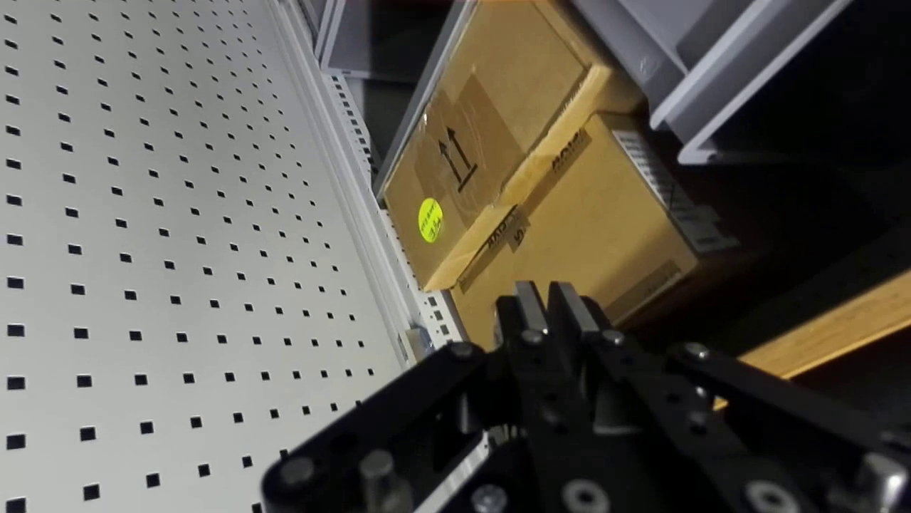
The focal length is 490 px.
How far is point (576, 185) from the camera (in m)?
0.554
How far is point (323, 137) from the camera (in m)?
0.871
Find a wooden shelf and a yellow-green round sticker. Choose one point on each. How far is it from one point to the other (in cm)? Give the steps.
Wooden shelf: at (839, 330), depth ~ 30.7 cm
Yellow-green round sticker: at (431, 221), depth ~ 71.9 cm
Difference in the image plane ~ 28.8 cm
Depth difference = 71.9 - 30.7 = 41.2 cm
Distance = sqrt(difference in the image plane**2 + depth difference**2) = sqrt(28.8**2 + 41.2**2) = 50.3 cm
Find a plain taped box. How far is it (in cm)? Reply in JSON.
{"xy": [576, 228], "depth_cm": 55.7}
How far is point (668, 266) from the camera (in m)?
0.470
